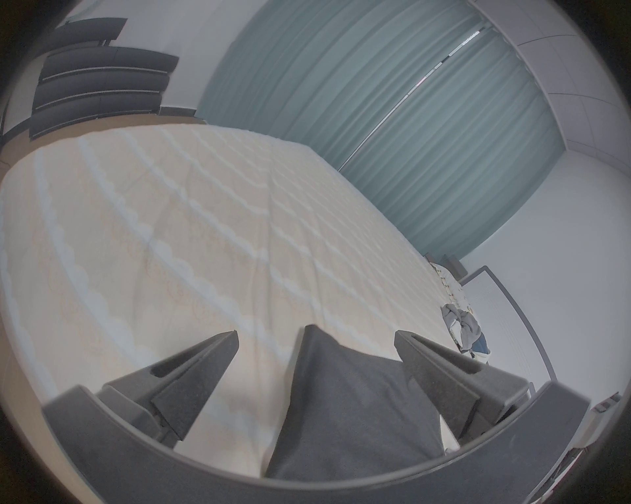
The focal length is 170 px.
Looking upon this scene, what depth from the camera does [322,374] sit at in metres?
0.135

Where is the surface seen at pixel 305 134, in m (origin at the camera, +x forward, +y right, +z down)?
(1.276, -0.074, -1.005)

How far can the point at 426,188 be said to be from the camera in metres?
1.326

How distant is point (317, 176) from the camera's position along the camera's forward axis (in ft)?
2.181

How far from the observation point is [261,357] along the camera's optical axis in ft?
0.429

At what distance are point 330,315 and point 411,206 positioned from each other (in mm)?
1597

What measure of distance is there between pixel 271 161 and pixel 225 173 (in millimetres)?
215

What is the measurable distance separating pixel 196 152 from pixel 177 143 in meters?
0.039

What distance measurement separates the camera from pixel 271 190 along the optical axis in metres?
0.328

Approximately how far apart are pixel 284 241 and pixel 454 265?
6.701 feet

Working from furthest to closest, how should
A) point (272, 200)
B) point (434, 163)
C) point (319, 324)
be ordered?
point (434, 163) → point (272, 200) → point (319, 324)

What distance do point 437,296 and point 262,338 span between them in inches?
38.25

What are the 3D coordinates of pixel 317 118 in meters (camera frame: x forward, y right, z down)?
(1.191, 0.023, -1.112)

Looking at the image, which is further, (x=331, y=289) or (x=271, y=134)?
(x=271, y=134)

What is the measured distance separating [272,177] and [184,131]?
9.02 inches

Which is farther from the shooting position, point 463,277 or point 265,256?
point 463,277

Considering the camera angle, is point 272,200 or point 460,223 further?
point 460,223

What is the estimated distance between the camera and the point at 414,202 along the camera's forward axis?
1.415 metres

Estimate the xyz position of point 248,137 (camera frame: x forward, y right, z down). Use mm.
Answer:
(464, -213, -371)

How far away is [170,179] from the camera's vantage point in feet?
0.565

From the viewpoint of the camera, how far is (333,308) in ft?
0.758

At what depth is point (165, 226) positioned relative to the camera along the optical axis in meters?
0.138

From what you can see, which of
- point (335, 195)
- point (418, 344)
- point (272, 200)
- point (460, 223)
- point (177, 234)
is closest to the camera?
point (418, 344)
